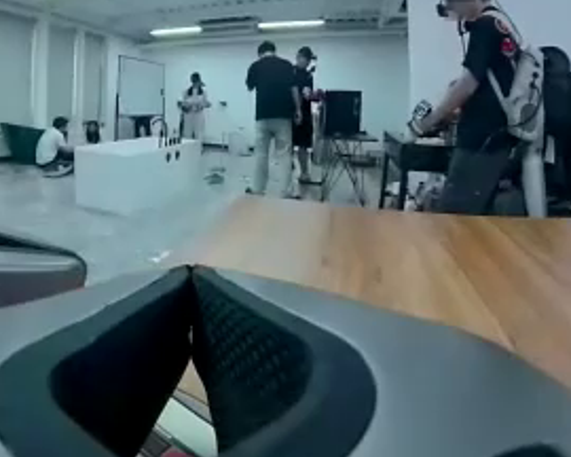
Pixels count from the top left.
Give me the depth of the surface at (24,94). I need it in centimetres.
395.0 cm from the camera.

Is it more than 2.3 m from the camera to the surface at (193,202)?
Yes.

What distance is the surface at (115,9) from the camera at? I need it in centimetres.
It's roughly 385.0 cm from the lens.

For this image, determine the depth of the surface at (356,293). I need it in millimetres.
539 mm, roughly.

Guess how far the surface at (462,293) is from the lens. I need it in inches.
The camera is 21.4 in from the surface at (462,293).

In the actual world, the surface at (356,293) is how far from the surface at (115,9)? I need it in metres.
About 5.650 m apart.

